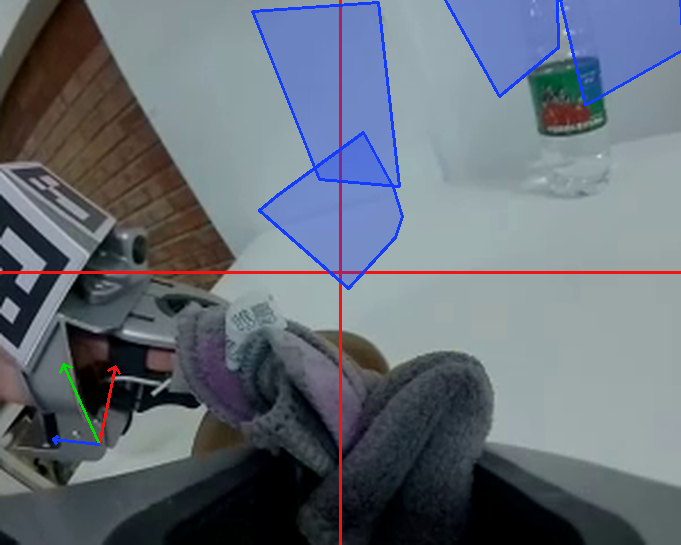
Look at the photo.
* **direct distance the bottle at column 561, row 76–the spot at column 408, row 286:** 21.3 cm.
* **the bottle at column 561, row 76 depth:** 21.5 cm.
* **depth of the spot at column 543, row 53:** 22.0 cm.
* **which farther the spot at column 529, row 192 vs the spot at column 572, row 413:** The spot at column 529, row 192.
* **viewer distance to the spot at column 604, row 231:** 22.6 cm.
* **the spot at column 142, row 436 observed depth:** 29.2 cm.
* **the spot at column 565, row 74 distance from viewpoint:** 21.2 cm.
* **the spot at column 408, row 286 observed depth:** 28.8 cm.
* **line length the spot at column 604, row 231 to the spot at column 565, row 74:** 12.9 cm.
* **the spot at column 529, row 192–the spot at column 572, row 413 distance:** 24.7 cm.
